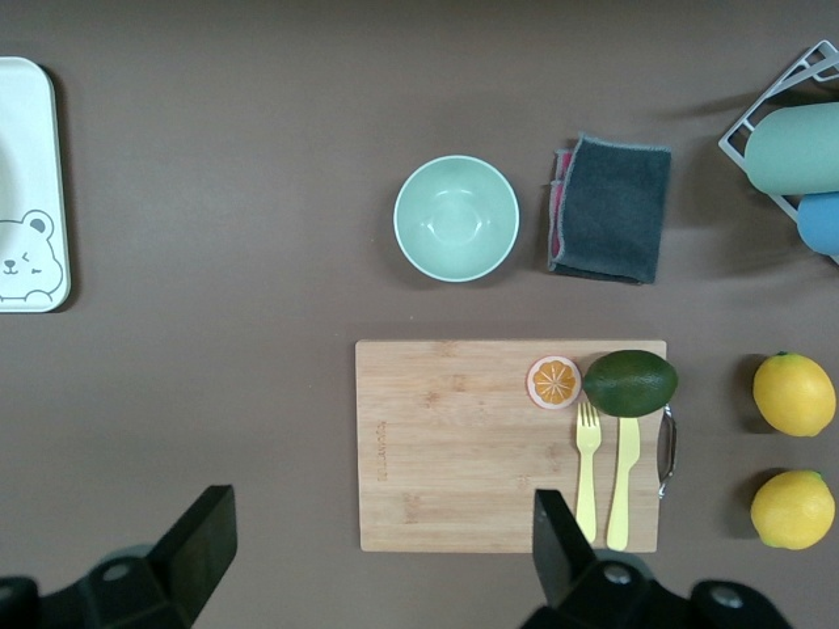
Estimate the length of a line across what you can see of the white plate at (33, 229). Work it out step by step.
Physical size ≈ 26.2 cm
Edges: (34, 64), (34, 311)
Apparent size = 311 - 64 = 247 px
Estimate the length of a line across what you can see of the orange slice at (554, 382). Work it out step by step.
Physical size ≈ 5.7 cm
Edges: (554, 355), (554, 409)
Apparent size = 409 - 355 = 54 px
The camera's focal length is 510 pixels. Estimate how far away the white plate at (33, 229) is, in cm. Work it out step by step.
Distance from the camera = focal length * physical size / apparent size = 510 * 26.2 / 247 = 54.1 cm
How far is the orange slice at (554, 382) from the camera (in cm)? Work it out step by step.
Distance from the camera = focal length * physical size / apparent size = 510 * 5.7 / 54 = 53.8 cm
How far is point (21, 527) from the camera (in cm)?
59.0
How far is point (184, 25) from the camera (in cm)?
52.8
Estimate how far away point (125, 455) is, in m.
0.577
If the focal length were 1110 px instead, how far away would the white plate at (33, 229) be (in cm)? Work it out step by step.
Distance from the camera = focal length * physical size / apparent size = 1110 * 26.2 / 247 = 117.7 cm
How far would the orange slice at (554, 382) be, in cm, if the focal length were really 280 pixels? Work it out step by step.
Distance from the camera = focal length * physical size / apparent size = 280 * 5.7 / 54 = 29.6 cm
